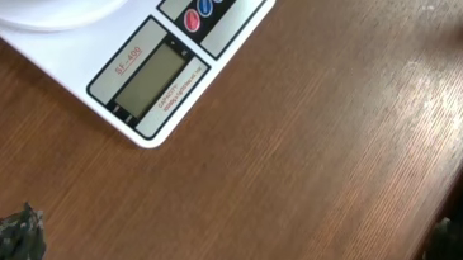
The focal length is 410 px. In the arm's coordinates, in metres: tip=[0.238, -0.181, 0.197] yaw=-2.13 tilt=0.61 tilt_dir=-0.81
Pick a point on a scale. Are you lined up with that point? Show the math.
Scale: pixel (137, 60)
Spot straight below the gripper: (192, 177)
Error right in the picture ~ -0.040 m
Error up in the picture ~ 0.080 m
Picture right, in the arm's axes = (cos(yaw), sin(yaw)) = (cos(-2.13), sin(-2.13)) = (-0.531, -0.848)
Picture up, in the arm's axes = (-sin(yaw), cos(yaw)) = (0.848, -0.531)
Move = error right * picture right + error up * picture up = -0.040 * (-0.531, -0.848) + 0.080 * (0.848, -0.531) = (0.089, -0.009) m
New position = tip + move = (0.238, -0.181) + (0.089, -0.009) = (0.327, -0.190) m
Distance to move = sqrt(0.089**2 + (-0.009)**2) = 0.089 m
Lined up (within 0.02 m)? 0.089 >= 0.02, so no
